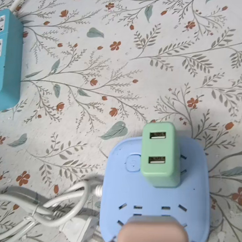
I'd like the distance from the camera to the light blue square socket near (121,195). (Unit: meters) 0.209
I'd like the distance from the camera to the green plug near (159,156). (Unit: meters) 0.164
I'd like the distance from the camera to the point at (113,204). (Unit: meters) 0.208
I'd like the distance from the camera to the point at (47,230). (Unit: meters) 0.252
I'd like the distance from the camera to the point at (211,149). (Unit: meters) 0.226
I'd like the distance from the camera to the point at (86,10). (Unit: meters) 0.383
